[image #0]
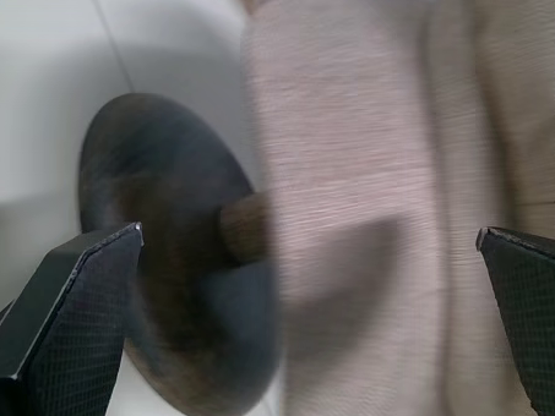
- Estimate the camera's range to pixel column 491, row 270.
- around 10.7 centimeters
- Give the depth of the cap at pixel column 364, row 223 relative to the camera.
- around 12.8 centimeters
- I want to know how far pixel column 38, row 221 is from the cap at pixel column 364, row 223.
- around 9.2 centimeters
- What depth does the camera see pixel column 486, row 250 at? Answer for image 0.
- around 10.7 centimeters
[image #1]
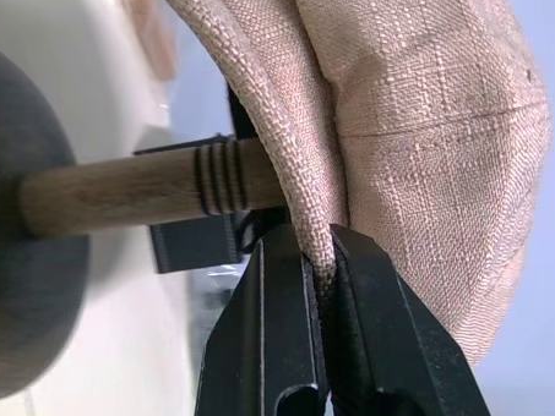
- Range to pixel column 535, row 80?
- around 10.4 centimeters
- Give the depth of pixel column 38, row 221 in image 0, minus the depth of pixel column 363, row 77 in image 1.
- 3.3 centimeters
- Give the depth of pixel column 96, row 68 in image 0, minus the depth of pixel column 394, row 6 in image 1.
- 9.9 centimeters
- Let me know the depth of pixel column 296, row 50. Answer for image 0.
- around 13.5 centimeters
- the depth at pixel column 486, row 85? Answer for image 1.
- around 9.8 centimeters
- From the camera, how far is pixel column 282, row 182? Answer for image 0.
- around 12.1 centimeters
